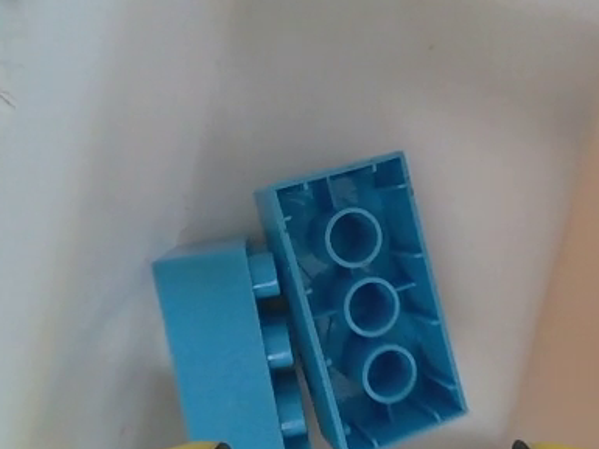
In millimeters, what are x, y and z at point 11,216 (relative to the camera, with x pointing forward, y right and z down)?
(158, -70, -2)

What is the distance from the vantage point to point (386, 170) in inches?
5.43

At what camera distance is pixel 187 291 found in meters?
0.126

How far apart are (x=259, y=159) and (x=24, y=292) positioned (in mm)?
68

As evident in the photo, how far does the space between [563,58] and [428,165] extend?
4.5cm

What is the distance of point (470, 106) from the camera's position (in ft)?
0.504

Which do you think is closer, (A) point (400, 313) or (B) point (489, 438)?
(A) point (400, 313)

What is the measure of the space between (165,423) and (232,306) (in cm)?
5.5

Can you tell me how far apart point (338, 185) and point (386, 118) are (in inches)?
1.12

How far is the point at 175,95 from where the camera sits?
15.6 cm

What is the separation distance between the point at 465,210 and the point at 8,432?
131mm

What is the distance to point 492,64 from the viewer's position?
0.153 m

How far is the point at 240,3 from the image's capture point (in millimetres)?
153

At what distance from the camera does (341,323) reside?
0.136 m

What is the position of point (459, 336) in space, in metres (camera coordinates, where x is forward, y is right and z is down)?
(0.158, 0.043, 0.030)

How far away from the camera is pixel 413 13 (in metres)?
0.152

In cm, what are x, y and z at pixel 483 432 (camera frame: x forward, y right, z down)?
(16.1, 5.0, 5.7)

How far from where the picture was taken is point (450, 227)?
0.512 ft
